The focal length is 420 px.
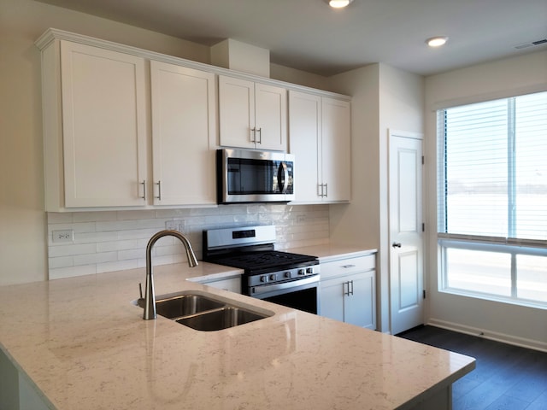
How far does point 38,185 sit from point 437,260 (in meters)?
3.74

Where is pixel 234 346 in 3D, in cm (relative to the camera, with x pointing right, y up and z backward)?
(-13, -48, -144)

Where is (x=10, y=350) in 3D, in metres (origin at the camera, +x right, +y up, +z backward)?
(-0.90, -0.50, -1.44)

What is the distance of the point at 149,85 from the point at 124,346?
186 cm

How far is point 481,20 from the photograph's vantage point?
3.00 metres

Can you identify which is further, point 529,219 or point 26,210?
point 529,219

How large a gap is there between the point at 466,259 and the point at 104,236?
3.43 m

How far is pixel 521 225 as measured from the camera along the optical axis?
3.85 m

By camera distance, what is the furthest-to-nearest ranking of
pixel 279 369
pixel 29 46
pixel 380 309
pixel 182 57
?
pixel 380 309 > pixel 182 57 > pixel 29 46 > pixel 279 369

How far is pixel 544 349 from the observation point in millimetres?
3719

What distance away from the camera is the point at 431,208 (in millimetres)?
4473

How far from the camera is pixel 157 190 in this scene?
110 inches

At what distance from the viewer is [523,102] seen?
3.85 meters

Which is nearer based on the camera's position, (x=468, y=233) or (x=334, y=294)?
(x=334, y=294)

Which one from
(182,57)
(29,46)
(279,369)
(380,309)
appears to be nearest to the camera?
(279,369)

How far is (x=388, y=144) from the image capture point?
405cm

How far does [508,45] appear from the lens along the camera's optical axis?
3.54 m

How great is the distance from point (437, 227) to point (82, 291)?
349 cm

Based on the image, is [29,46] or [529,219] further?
[529,219]

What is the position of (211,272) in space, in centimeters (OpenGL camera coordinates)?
(-42, -45, -286)

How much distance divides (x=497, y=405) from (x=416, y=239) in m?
1.86

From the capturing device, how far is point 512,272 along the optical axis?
395cm

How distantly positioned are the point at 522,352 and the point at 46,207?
3974 millimetres
